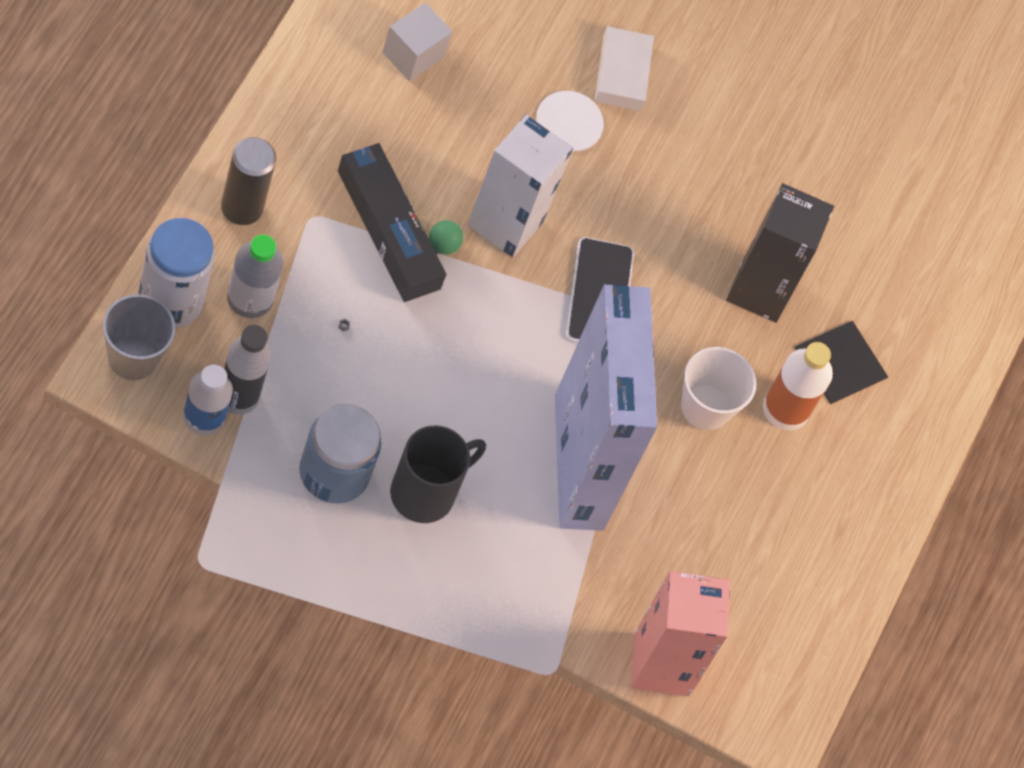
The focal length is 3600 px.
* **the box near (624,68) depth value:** 4.57 meters
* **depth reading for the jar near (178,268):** 4.19 meters
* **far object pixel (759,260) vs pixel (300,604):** pixel (300,604)
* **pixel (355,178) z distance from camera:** 4.41 meters
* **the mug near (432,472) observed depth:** 4.30 meters
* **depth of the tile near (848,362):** 4.47 meters
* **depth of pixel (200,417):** 4.23 meters
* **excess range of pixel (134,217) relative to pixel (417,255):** 0.88 meters
